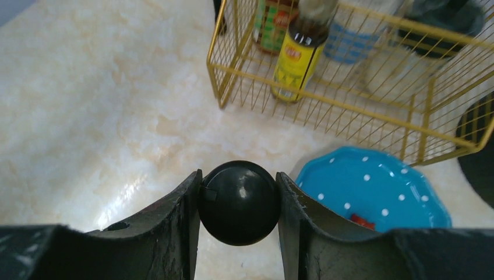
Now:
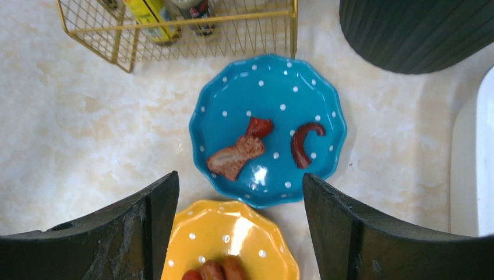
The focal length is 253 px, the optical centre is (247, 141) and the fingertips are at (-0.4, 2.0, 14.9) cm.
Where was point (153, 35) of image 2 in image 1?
[282, 94]
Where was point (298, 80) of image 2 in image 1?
[407, 189]
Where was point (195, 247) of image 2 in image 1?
out of view
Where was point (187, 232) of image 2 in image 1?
out of view
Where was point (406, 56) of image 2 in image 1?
out of view
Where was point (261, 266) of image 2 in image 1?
out of view
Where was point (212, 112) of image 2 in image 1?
[307, 189]
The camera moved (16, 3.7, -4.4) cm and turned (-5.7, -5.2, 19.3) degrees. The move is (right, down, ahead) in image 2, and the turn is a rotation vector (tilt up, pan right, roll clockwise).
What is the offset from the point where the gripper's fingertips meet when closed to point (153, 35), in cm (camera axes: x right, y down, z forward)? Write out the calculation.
Match in image 1: (282, 94)
Lens distortion: small
With the camera's turn undone = (282, 94) rotated by (5.7, 5.2, -19.3) degrees = (284, 54)
Shift in x = 284 - 153 = 131 px
Pixels from centre = 284 - 247 = 37 px
Depth = (focal length · move right - pixels from centre · move ahead) / shift = (253 · 16 - 37 · (-4.4)) / 131 = (4048 - (-162.8)) / 131 = 4210.8 / 131 = 32.1 cm
Right of the camera ≈ -12.0 cm
Down from the camera ≈ -13.6 cm
From the fingertips = (right, down, depth) - fingertips = (-12.0, -13.6, 32.1) - (-0.4, 2.0, 14.9) = (-11.6, -15.6, 17.2) cm
Would the fingertips close on that exact spot? no
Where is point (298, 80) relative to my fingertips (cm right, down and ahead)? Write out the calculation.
Match in image 1: (407, 189)
Lens distortion: small
With the camera's turn undone = (407, 189) rotated by (5.7, 5.2, -19.3) degrees = (443, 103)
Shift in x = 443 - 298 = 145 px
Pixels from centre = 443 - 247 = 196 px
Depth = (focal length · move right - pixels from centre · move ahead) / shift = (253 · 16 - 196 · (-4.4)) / 145 = (4048 - (-862.4)) / 145 = 4910.4 / 145 = 33.9 cm
Right of the camera = (x - centre x) · depth / focal length = (298 - 247) · 33.9 / 253 = 6.8 cm
Down from the camera = (y - centre y) · depth / focal length = (80 - 141) · 33.9 / 253 = -8.2 cm
From the fingertips = (right, down, depth) - fingertips = (6.8, -8.2, 33.9) - (-0.4, 2.0, 14.9) = (7.2, -10.2, 19.0) cm
Would the fingertips close on that exact spot? no
